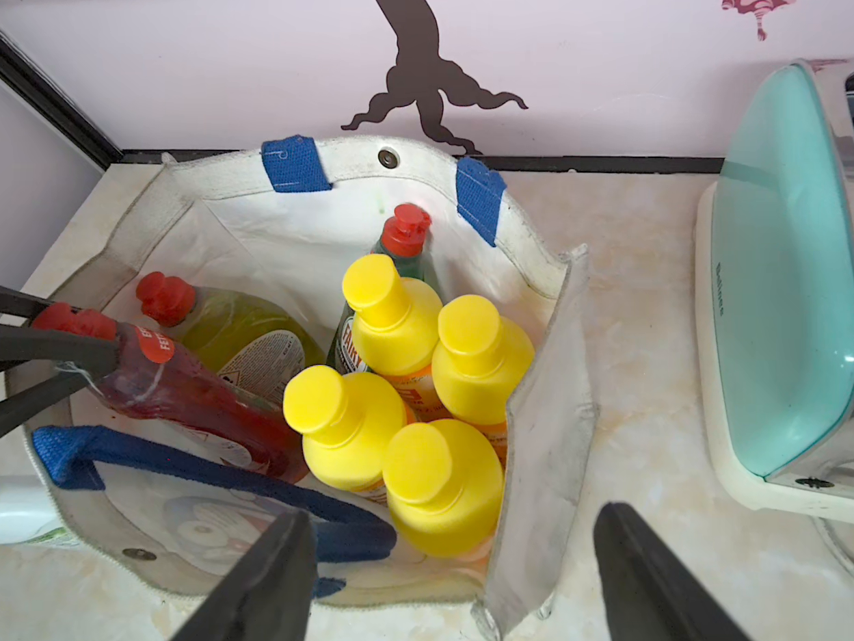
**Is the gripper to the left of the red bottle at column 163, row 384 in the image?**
No.

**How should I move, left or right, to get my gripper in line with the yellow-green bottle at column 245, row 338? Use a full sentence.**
To bring the tool in line with the yellow-green bottle at column 245, row 338, nudge it left.

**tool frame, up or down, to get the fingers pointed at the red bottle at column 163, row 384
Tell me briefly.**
It's down.

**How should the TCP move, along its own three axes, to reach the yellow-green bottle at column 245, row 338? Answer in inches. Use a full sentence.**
Go 6.4 inches to the left, 4.4 inches down and 9.1 inches forward.

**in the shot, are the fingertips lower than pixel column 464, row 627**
No.

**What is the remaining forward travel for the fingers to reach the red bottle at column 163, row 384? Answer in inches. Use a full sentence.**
Moving straight along its axis, the tool tip reaches the level of the red bottle at column 163, row 384 after 5.7 inches.

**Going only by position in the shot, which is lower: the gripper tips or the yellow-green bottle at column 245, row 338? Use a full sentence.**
The gripper tips are lower in the shot.

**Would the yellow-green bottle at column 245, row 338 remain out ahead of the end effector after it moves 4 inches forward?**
Yes.

